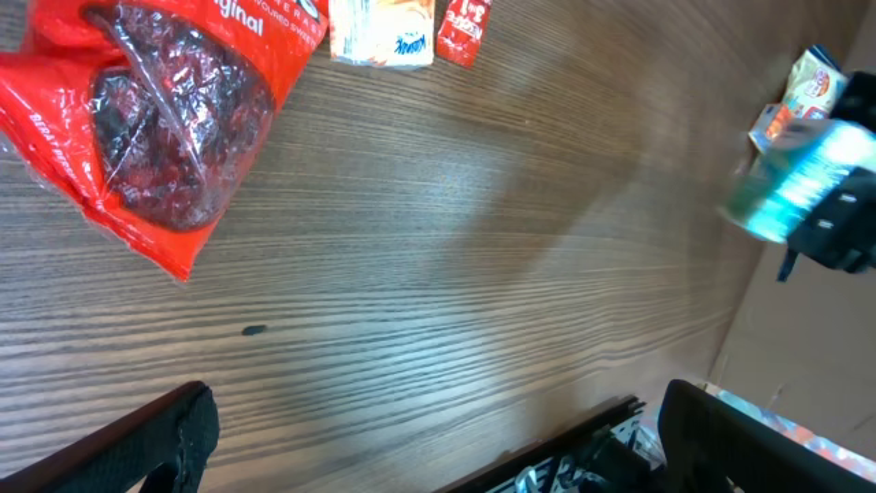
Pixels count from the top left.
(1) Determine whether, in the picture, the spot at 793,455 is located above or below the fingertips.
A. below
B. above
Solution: A
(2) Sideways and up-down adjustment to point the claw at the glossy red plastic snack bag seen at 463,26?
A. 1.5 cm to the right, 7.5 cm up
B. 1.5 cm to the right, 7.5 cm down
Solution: A
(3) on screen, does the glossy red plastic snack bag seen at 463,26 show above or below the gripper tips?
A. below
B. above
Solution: B
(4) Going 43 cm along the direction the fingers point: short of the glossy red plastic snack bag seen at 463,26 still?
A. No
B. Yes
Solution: A
